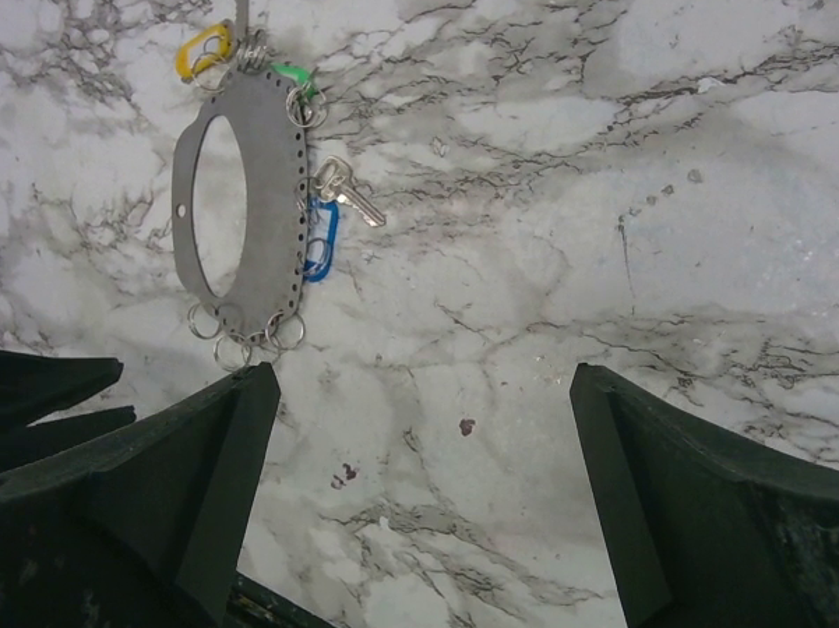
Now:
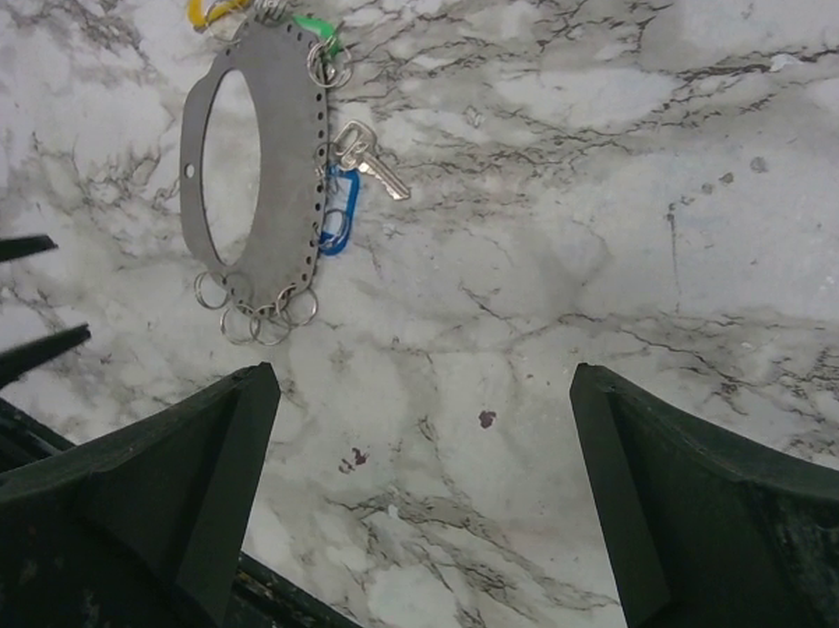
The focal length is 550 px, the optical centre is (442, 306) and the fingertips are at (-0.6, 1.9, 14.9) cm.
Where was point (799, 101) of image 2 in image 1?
[725, 118]
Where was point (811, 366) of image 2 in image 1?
[756, 356]
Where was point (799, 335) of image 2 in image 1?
[743, 329]
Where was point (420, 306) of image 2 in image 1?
[400, 324]
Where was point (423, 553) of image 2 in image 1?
[414, 561]
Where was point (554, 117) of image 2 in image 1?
[512, 144]
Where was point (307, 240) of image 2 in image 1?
[292, 269]
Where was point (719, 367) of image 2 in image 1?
[675, 363]
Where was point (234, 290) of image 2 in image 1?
[225, 320]
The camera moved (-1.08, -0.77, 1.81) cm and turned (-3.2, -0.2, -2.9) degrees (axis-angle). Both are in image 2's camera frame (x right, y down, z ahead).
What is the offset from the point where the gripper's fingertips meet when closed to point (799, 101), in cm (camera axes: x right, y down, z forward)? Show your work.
Match in image 1: (725, 118)
Lens distortion: small
With the camera's turn undone = (725, 118) rotated by (3.2, 0.2, 2.9) degrees = (743, 98)
Shift in x = 743 − 799 = -56 px
Pixels from centre = 743 − 442 = 301 px
Depth = (focal length × move right − pixels from centre × move ahead) ÷ shift = (550 × (-1.08) − 301 × 1.81) ÷ (-56) = (-594 − 544.81) ÷ (-56) = -1138.81 ÷ (-56) = 20.3 cm
Right of the camera ≈ 13.4 cm
Down from the camera ≈ -7.8 cm
Offset = (right, down, depth) − fingertips = (13.4, -7.8, 20.3) − (-0.6, 1.9, 14.9) = (14.0, -9.7, 5.4) cm
Would the fingertips close on that exact spot? no
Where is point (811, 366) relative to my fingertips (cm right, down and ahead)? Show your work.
Match in image 1: (756, 356)
Lens distortion: small
With the camera's turn undone = (756, 356) rotated by (3.2, 0.2, 2.9) degrees = (755, 341)
Shift in x = 755 − 811 = -56 px
Pixels from centre = 755 − 442 = 313 px
Depth = (focal length × move right − pixels from centre × move ahead) ÷ shift = (550 × (-1.08) − 313 × 1.81) ÷ (-56) = (-594 − 566.53) ÷ (-56) = -1160.53 ÷ (-56) = 20.7 cm
Right of the camera ≈ 14.1 cm
Down from the camera ≈ 2.3 cm
Offset = (right, down, depth) − fingertips = (14.1, 2.3, 20.7) − (-0.6, 1.9, 14.9) = (14.7, 0.4, 5.8) cm
Would the fingertips close on that exact spot? no
